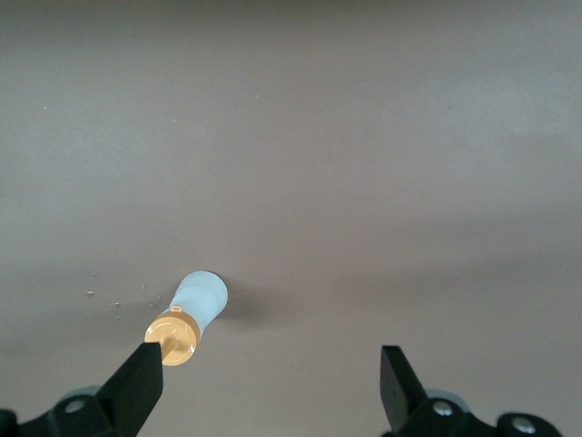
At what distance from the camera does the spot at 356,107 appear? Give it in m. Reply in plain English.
The camera is 0.508 m from the spot at 356,107.
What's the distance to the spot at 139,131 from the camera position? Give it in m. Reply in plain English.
The depth is 0.514 m.
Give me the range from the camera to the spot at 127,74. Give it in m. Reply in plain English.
The camera is 0.504 m from the spot at 127,74.
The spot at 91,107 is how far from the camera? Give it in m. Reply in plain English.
It's roughly 0.510 m from the lens.
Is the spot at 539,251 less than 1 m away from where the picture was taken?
Yep
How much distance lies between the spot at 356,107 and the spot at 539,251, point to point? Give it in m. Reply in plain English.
Best guess: 0.336 m.
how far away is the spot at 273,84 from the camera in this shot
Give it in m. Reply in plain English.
Around 0.505 m.
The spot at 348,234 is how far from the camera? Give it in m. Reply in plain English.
0.530 m, roughly.
